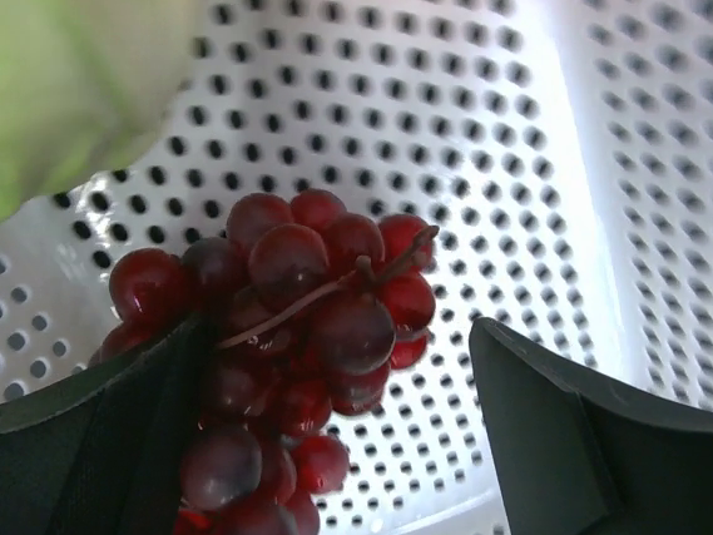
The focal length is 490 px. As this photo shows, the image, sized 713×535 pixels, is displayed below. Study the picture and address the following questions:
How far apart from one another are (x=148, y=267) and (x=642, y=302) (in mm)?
194

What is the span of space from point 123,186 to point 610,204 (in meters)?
0.182

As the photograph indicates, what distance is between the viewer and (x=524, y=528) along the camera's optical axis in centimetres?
10.8

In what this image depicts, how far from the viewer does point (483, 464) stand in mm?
242

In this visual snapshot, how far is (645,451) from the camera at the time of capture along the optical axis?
0.065m

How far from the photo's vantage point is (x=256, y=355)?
0.137 meters

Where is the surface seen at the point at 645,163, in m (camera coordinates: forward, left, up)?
(0.170, -0.100, 0.036)

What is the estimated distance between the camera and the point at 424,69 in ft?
0.558

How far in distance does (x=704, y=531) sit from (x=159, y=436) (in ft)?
0.324

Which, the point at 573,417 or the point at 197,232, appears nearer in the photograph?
the point at 573,417

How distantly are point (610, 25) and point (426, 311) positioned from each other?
105 millimetres

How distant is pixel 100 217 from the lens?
0.549 ft

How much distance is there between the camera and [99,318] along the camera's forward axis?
181mm

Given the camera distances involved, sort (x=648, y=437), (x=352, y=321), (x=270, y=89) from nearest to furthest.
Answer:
(x=648, y=437) < (x=352, y=321) < (x=270, y=89)

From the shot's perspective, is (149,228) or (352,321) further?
(149,228)

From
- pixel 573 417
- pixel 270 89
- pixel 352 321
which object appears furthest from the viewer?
pixel 270 89

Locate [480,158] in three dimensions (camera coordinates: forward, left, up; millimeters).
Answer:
(184, -46, 41)

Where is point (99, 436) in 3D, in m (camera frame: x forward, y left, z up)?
(0.082, 0.043, -0.029)

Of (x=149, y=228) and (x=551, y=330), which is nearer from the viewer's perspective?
(x=149, y=228)

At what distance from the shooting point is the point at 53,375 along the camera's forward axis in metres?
0.189

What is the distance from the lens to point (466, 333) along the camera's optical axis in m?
0.212

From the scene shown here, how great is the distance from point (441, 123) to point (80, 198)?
0.128 m

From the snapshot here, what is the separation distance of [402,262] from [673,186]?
0.099 meters
